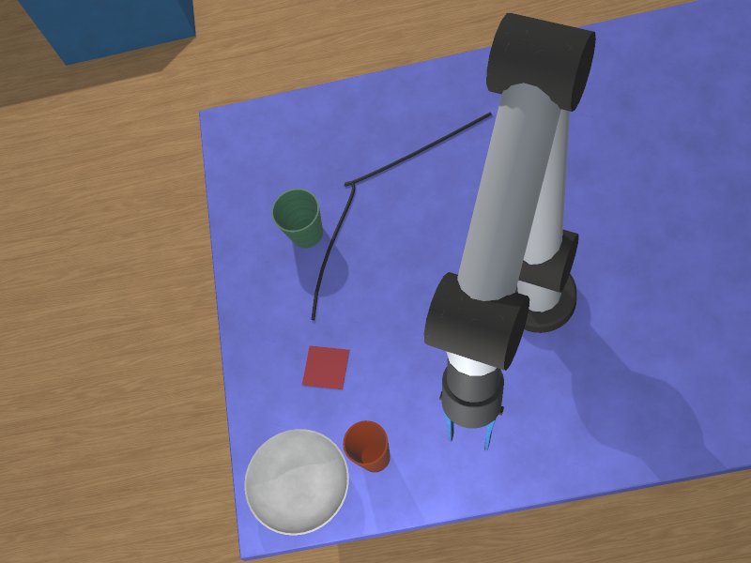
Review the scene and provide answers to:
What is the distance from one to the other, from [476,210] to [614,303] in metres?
0.603

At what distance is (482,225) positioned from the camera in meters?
1.227

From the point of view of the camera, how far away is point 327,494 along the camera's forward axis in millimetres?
1706

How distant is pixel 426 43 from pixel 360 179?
1063 mm

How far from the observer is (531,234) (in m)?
1.496

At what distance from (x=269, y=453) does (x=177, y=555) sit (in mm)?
826

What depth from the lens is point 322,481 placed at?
1.716 metres

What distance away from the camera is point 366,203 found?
1.910 metres

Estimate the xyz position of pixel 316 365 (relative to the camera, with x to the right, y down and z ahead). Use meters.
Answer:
(-0.100, 0.144, 1.799)

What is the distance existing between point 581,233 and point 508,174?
2.114 ft

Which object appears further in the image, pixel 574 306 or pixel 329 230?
pixel 329 230

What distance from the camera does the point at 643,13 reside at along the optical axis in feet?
6.474

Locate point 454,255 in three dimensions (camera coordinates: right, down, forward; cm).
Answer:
(13.9, -4.5, 184.1)

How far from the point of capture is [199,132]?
9.427ft

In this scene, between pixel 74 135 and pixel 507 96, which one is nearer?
pixel 507 96

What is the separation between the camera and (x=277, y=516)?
1695mm

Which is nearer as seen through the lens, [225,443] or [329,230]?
[329,230]
